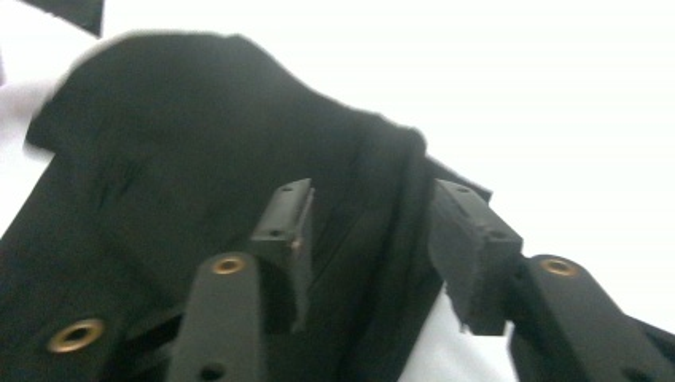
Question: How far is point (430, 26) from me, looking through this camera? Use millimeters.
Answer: 246 mm

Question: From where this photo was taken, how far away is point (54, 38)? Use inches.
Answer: 11.0 in

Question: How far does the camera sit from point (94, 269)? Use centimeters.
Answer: 18.1 cm

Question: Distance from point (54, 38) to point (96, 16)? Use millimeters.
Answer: 37 mm

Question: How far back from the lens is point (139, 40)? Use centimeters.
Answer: 25.0 cm

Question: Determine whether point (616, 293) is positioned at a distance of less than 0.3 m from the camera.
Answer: yes

